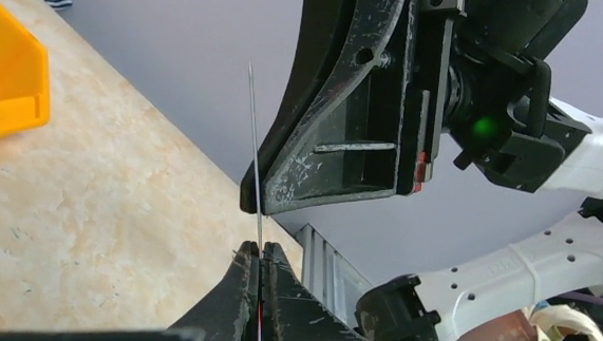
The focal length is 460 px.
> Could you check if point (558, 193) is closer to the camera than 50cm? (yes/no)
no
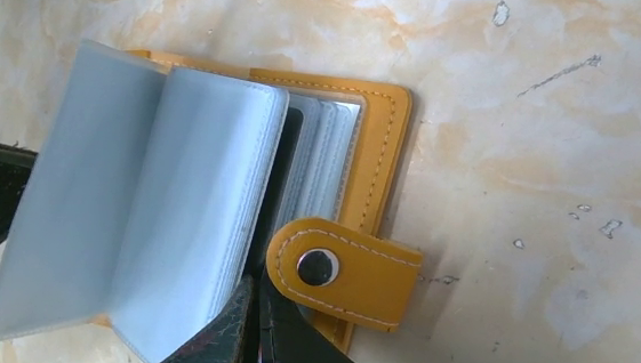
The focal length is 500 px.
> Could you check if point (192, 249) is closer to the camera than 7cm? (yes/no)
no
